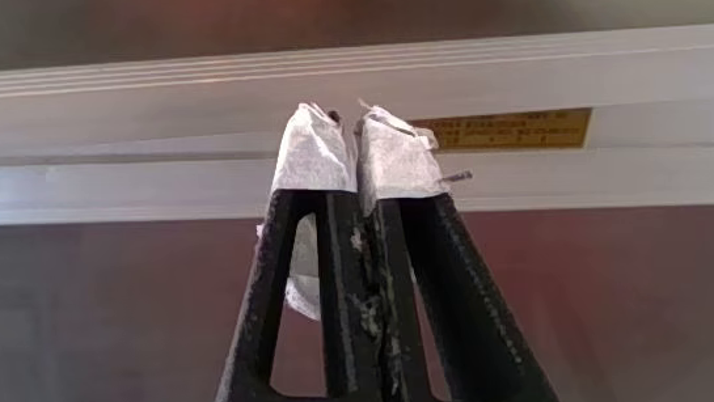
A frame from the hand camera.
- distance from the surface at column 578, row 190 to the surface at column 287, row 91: 0.14 meters
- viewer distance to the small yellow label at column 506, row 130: 0.37 meters
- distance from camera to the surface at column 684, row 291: 0.45 meters
